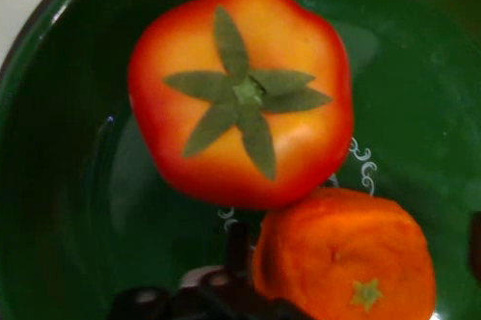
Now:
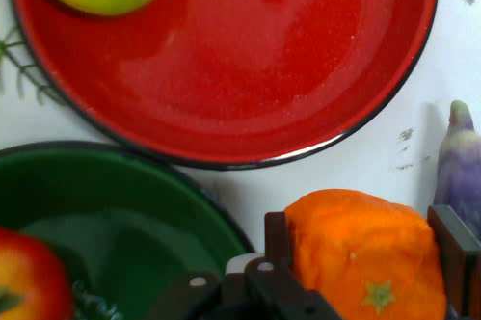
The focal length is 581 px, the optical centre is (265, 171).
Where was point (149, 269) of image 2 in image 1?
[426, 112]
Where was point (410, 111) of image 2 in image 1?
out of view
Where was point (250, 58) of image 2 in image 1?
out of view
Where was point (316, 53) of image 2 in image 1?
out of view
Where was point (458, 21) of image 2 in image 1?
out of view
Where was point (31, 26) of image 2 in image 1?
out of view
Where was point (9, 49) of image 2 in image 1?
out of view
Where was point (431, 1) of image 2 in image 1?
out of view
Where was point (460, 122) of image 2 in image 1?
out of view
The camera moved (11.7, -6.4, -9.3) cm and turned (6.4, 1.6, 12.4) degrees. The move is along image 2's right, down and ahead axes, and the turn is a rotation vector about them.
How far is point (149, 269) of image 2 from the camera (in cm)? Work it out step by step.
Same point in image 1: (426, 112)
Lens distortion: small
Without the rotation = (426, 112) rotated by (-6.4, -1.6, -12.4) degrees = (398, 146)
Shift in x = 398 - 149 = 249 px
Pixels from centre = 398 - 265 = 133 px
Depth = (focal length · move right - pixels from centre · move ahead) / shift = (581 · 11.7 - 133 · (-9.3)) / 249 = (6797.7 - (-1236.9)) / 249 = 8034.6 / 249 = 32.3 cm
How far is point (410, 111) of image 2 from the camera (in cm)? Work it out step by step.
Same point in image 1: out of view, so can't triangulate
Depth ≈ 35.9 cm
